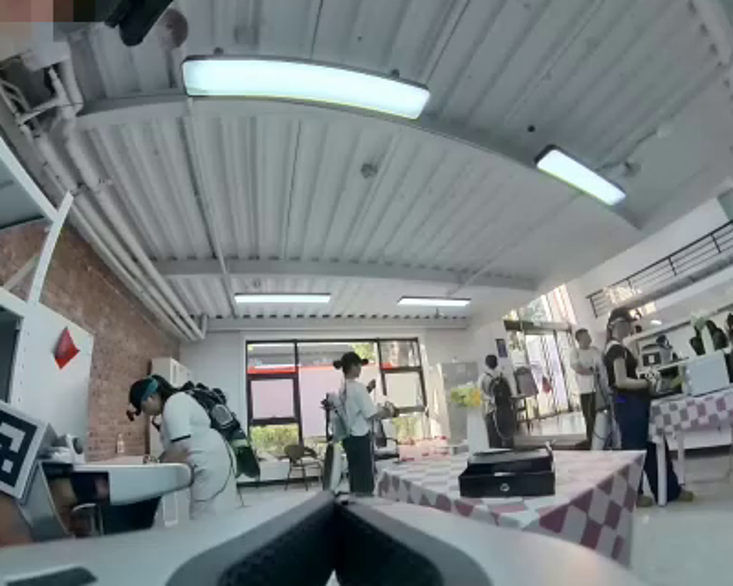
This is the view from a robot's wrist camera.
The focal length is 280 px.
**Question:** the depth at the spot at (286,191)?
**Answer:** 238 cm, roughly.

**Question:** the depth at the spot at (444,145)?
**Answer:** 191 cm, roughly.

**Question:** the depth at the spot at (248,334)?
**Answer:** 462 cm, roughly.

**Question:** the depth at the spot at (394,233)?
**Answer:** 319 cm, roughly.

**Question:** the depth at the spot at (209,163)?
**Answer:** 194 cm, roughly.

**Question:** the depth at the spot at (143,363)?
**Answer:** 273 cm, roughly.

